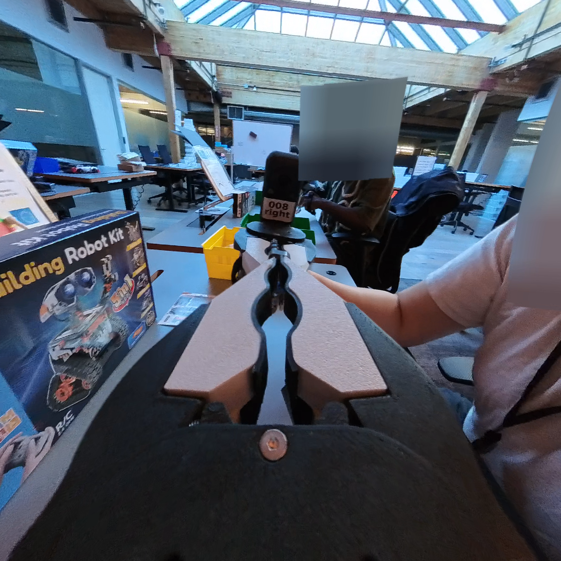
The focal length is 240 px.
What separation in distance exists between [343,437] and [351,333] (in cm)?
3.6

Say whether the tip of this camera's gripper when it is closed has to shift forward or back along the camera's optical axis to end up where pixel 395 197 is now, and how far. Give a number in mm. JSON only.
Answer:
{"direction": "forward", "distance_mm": 1435}

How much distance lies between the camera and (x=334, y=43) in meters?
4.999

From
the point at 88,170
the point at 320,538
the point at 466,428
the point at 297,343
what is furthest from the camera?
the point at 88,170

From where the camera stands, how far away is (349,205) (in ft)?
3.982

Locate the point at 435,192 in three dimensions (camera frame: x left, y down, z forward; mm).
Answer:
(-716, -405, 1085)

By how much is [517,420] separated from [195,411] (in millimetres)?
426

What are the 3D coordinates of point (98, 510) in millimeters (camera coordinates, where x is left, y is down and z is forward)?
(32, 41, 42)

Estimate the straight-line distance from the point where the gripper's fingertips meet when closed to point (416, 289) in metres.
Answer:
0.370

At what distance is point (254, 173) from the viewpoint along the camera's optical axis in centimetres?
392.6

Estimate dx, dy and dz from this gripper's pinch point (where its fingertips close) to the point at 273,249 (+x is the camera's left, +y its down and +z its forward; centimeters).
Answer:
(0.4, -0.7, 1.1)

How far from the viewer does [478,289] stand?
352mm

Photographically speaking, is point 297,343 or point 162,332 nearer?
point 297,343

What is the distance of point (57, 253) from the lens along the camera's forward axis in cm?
25.7

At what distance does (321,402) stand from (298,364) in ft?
0.041

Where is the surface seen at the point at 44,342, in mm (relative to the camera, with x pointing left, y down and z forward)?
(252, 67, 251)

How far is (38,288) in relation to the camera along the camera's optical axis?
240 mm

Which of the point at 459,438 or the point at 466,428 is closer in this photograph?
the point at 459,438

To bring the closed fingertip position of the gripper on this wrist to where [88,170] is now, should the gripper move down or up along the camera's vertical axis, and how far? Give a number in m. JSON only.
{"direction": "up", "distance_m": 1.007}

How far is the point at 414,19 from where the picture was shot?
4728 mm

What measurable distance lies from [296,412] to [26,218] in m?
0.486

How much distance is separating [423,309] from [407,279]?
2348 millimetres

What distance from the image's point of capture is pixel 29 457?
24.8 cm

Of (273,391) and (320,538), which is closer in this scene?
(320,538)

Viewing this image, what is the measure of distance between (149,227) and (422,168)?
3993 millimetres

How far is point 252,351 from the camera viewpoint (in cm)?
7.5

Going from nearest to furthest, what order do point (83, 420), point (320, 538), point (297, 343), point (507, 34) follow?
point (320, 538) → point (297, 343) → point (83, 420) → point (507, 34)
